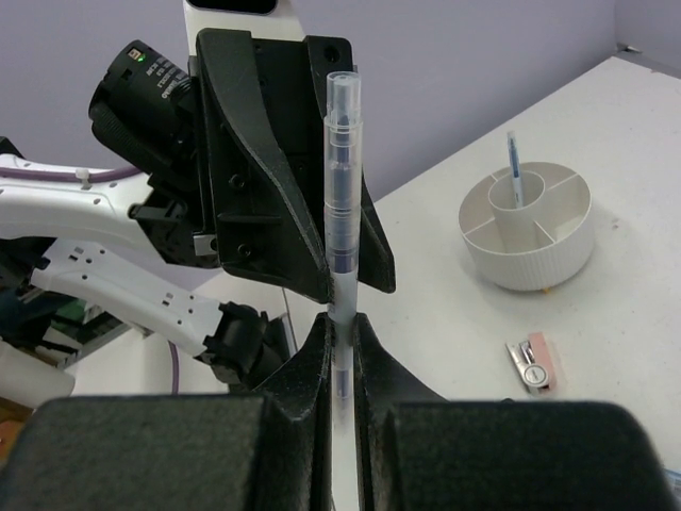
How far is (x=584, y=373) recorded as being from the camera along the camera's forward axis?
1.419 feet

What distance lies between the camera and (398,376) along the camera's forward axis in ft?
0.295

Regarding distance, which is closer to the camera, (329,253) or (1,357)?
(329,253)

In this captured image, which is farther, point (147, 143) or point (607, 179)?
point (607, 179)

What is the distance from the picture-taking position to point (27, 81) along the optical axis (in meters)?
0.565

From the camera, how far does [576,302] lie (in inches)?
18.97

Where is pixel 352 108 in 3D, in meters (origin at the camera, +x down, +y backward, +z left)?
(-0.035, -0.095, -0.001)

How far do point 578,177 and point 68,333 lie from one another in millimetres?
2141

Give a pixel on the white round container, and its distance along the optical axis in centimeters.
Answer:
[532, 261], 45.0 centimeters

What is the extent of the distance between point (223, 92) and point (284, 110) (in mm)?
30

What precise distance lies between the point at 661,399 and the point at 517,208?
237 millimetres

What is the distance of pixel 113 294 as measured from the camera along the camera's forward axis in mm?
447

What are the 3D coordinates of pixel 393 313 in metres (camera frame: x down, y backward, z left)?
(0.073, -0.596, -0.063)

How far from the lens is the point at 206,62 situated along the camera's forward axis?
15.6 centimetres

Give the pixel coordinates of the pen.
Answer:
(341, 213)

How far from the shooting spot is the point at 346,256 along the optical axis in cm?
12.1

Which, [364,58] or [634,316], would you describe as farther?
[364,58]

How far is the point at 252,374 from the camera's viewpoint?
551mm

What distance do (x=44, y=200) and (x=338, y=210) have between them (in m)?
0.327
